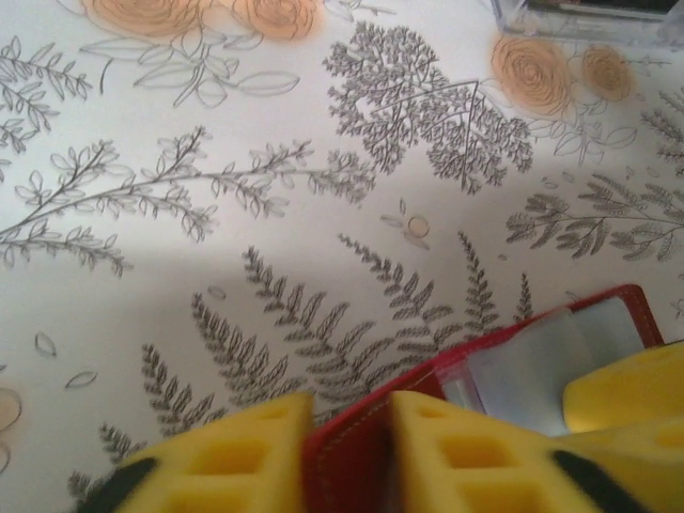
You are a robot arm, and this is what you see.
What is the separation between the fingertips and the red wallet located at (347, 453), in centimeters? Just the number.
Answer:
1.0
